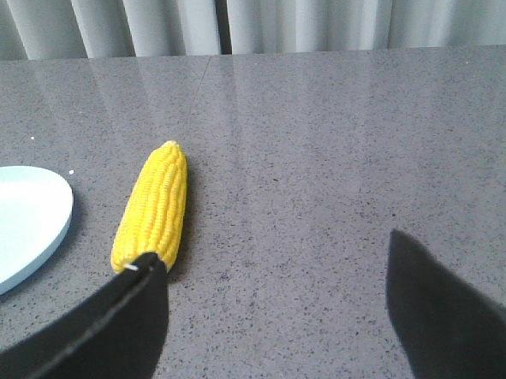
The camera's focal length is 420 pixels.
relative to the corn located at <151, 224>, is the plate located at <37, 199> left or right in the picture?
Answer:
left
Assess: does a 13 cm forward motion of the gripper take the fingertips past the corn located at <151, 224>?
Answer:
no
